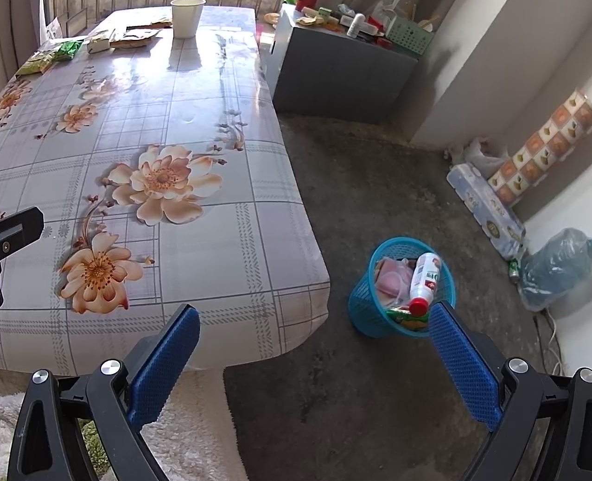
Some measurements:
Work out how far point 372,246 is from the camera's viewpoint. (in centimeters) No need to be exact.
90cm
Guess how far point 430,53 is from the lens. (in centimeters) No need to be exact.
100cm
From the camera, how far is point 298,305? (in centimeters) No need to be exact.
26cm
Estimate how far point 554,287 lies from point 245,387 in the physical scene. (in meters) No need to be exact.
1.25m
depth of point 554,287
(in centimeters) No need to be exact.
83cm
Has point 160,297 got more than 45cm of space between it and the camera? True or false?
False
